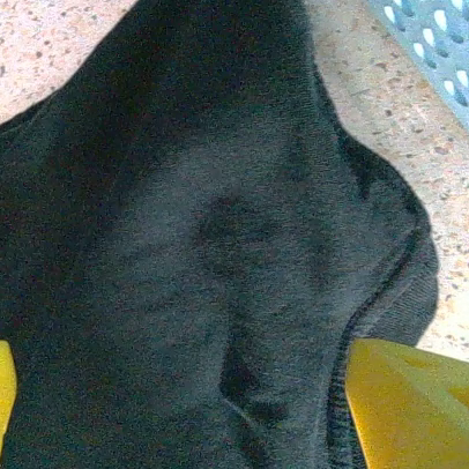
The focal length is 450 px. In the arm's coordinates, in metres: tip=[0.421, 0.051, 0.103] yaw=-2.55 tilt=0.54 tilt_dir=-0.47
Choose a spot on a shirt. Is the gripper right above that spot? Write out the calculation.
Shirt: at (194, 226)
Spot straight below the gripper: (229, 301)
Error right in the picture ≈ -0.009 m
Error up in the picture ≈ 0.026 m
Picture right, in the arm's axes = (cos(yaw), sin(yaw)) = (cos(-2.55), sin(-2.55)) = (-0.830, -0.558)
Picture up, in the arm's axes = (-sin(yaw), cos(yaw)) = (0.558, -0.830)
Move = error right × picture right + error up × picture up = -0.009 × (-0.830, -0.558) + 0.026 × (0.558, -0.830) = (0.022, -0.017) m
Goal = tip + move = (0.421, 0.051) + (0.022, -0.017) = (0.443, 0.034) m
Distance to move = √(0.022² + (-0.017)²) = 0.028 m
Lined up (within 0.02 m)? 0.028 ≥ 0.02, so no
